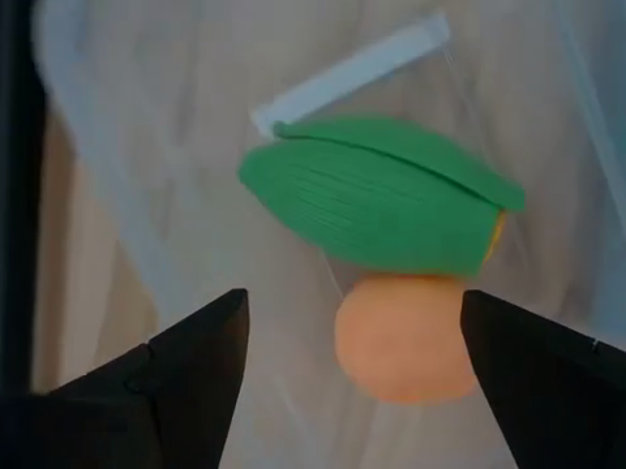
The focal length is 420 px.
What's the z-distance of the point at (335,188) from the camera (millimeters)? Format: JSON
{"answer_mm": 130}
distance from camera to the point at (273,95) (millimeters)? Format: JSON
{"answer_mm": 167}
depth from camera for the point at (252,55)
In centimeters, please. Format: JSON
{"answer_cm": 16.5}
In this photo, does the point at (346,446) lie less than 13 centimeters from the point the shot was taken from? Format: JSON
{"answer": false}
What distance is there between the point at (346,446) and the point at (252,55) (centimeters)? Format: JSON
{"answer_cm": 18.0}
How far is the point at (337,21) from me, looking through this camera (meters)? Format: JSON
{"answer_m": 0.158}
